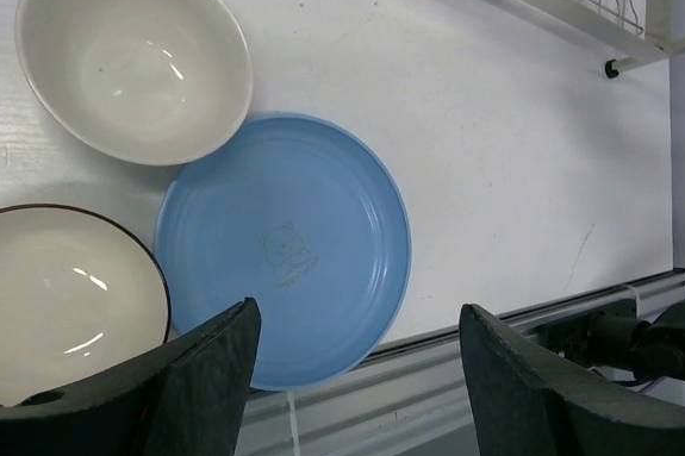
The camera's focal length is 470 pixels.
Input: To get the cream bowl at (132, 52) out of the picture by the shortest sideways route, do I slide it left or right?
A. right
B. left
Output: B
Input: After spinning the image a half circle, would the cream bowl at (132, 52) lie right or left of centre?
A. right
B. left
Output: A
